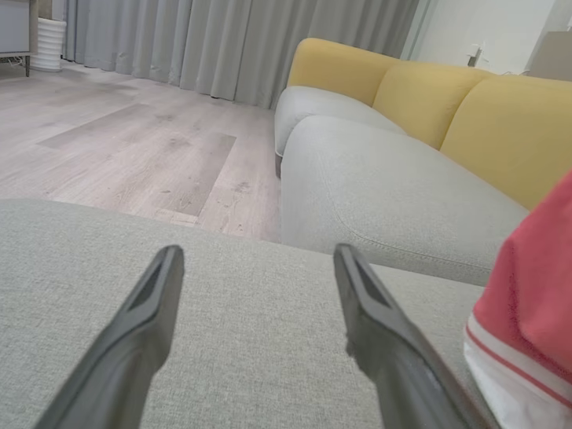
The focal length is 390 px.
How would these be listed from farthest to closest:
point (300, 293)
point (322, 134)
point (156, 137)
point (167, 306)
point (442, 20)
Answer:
point (442, 20) > point (156, 137) > point (322, 134) > point (300, 293) > point (167, 306)

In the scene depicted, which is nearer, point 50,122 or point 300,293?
point 300,293

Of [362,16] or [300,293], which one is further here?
[362,16]

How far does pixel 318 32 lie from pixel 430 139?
6.939 feet

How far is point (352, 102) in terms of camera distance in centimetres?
229.9

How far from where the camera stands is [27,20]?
2266 millimetres

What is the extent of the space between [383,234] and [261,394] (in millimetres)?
435

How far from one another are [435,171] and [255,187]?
811 millimetres

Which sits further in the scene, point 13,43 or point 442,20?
point 442,20

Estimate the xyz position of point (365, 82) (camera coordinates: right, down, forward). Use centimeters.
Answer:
(54.1, -90.7, 270.9)

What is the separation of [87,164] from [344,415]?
4.742 ft

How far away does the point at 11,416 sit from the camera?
0.171 meters

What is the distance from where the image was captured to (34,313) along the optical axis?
0.764ft

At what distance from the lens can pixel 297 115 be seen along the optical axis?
68.44 inches

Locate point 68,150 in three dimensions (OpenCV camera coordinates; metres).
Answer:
(-0.868, -0.258, 1.478)

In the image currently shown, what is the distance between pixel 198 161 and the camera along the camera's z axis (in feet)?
5.786

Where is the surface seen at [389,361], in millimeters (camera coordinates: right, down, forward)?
(20, 29, 77)

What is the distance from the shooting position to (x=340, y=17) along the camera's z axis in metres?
3.381

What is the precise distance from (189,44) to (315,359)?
3.628m

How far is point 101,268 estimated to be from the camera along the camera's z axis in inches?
11.67

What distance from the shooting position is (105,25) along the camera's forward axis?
329.1 cm

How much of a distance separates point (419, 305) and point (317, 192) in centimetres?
45.8

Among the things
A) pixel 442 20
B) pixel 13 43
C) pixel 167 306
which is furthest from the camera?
pixel 442 20
